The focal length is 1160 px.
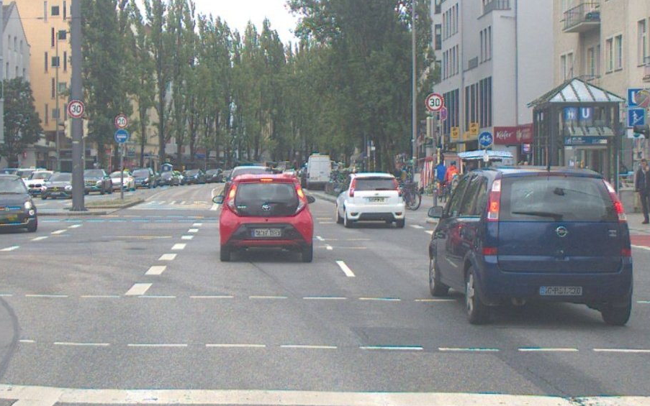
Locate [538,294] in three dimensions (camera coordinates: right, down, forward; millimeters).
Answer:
(2079, 858, 11518)

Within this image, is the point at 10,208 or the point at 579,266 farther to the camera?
the point at 10,208

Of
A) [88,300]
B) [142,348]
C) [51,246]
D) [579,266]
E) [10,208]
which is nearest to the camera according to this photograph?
[142,348]

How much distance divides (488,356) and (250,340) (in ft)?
7.25

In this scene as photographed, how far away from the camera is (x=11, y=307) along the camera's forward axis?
13.1 meters

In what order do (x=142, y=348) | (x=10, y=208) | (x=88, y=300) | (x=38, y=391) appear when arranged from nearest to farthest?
(x=38, y=391) < (x=142, y=348) < (x=88, y=300) < (x=10, y=208)

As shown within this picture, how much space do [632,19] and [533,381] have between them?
55.6 metres

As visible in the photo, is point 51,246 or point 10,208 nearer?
point 51,246

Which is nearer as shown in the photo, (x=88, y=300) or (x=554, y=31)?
(x=88, y=300)

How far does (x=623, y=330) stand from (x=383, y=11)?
222 ft

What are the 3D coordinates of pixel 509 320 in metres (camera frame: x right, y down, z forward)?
(2.00, 1.21, 12.75)

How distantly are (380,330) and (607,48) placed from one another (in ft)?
188

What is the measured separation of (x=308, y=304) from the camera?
44.8ft

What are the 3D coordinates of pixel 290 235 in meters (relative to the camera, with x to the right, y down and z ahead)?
(-0.58, 0.51, 19.36)

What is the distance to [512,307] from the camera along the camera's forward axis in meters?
13.8

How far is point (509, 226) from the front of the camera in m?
11.6

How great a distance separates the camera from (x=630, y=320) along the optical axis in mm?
11835

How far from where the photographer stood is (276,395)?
315 inches

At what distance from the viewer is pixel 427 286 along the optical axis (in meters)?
16.0

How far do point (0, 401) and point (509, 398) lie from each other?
3.46 m

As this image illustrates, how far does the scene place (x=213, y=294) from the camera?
47.3 ft

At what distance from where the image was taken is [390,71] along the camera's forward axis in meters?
79.2

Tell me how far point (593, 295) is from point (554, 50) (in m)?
67.1
